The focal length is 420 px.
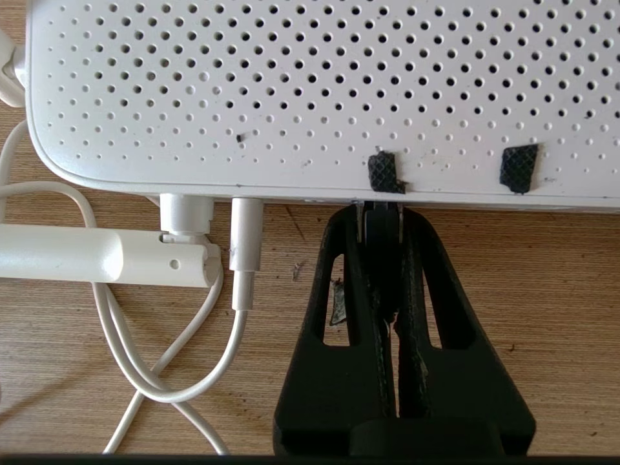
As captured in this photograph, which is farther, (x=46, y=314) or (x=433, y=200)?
(x=46, y=314)

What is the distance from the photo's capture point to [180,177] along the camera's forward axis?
116 millimetres

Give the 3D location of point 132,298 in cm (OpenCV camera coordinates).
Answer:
(-6.5, 2.5, 16.2)

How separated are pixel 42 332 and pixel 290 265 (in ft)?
0.32

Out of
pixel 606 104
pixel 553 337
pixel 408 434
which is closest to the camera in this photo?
pixel 408 434

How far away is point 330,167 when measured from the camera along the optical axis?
0.11 m

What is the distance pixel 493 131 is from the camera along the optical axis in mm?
107

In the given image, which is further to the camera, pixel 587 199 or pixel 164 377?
pixel 164 377

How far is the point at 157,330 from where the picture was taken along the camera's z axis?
161 millimetres

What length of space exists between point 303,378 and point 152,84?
0.281 feet

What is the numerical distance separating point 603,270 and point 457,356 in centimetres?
10.2

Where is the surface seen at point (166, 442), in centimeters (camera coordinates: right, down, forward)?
(-5.3, 7.9, 16.2)

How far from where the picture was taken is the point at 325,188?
4.46 inches

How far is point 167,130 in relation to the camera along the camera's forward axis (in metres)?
0.12

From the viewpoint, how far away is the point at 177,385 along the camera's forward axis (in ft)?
0.53

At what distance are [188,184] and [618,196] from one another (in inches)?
4.53

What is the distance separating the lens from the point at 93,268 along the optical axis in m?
0.13

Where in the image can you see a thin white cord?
(199, 381)
